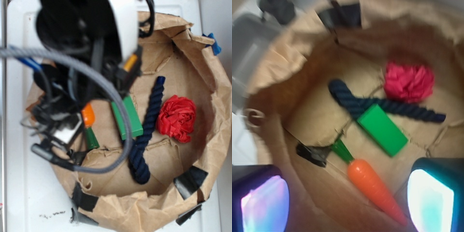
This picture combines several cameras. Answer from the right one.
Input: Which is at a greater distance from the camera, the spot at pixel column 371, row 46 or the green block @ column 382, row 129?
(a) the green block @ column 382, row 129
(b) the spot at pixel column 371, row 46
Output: b
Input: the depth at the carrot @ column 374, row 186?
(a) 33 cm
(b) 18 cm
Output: b
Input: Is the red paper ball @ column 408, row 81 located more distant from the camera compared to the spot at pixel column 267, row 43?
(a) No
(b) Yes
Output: a
